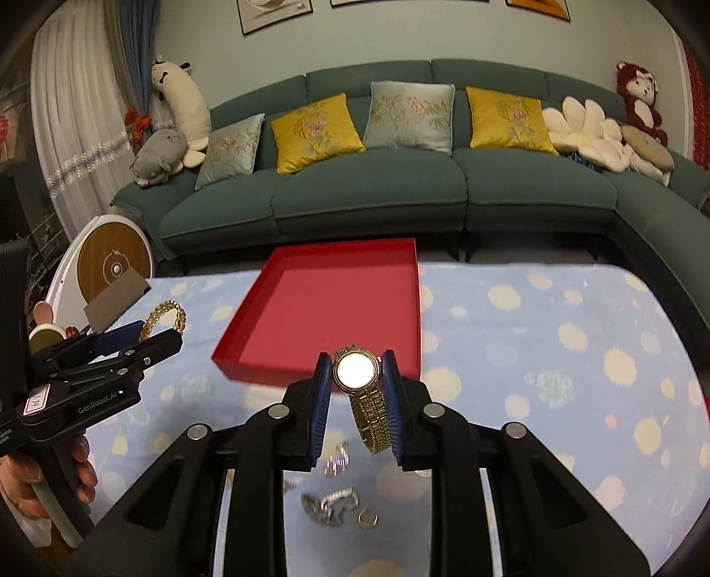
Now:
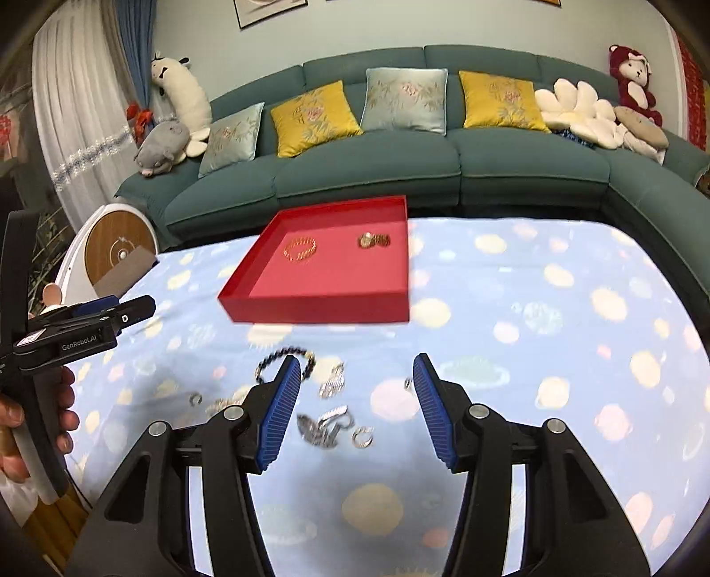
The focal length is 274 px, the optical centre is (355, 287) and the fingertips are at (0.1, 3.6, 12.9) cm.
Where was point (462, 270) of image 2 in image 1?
[475, 331]
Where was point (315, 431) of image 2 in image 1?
[320, 512]
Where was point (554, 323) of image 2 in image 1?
[565, 393]
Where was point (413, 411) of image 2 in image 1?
[417, 494]
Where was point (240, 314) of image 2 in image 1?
[235, 372]
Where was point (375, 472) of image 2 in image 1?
[379, 550]
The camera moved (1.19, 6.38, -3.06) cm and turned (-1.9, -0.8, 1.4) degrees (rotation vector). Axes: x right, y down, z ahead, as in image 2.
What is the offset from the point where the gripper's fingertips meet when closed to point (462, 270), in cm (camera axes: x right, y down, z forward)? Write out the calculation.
Match in image 1: (475, 331)
Lens distortion: too large to triangulate
Depth by eye ~ 34.5 cm
Right of the camera ~ 14.3 cm
Down from the camera ~ -2.3 cm
Offset = (right, down, depth) - fingertips = (14.3, -2.3, 34.5) - (0.1, 3.6, 12.9) = (14.2, -5.9, 21.6) cm
Is that point where the fingertips would close? no
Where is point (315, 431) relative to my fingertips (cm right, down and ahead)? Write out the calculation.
Match in image 1: (320, 512)
Lens distortion: too large to triangulate
Depth by eye ~ 22.2 cm
Right of the camera ~ -3.6 cm
Down from the camera ~ 13.0 cm
Offset = (right, down, depth) - fingertips = (-3.6, 13.0, 22.2) - (0.1, 3.6, 12.9) = (-3.7, 9.4, 9.3) cm
Is that point where the fingertips would close? no
